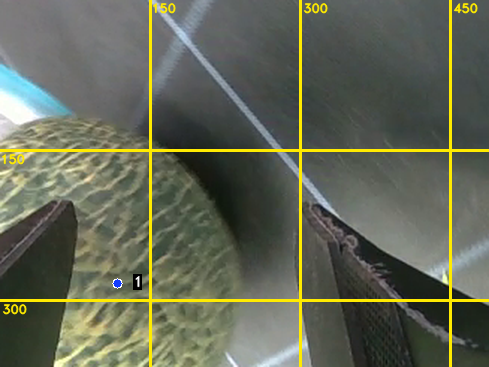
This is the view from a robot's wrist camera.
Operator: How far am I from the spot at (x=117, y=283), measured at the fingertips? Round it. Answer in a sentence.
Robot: The spot at (x=117, y=283) sits 0.03m from the gripper's fingertips.
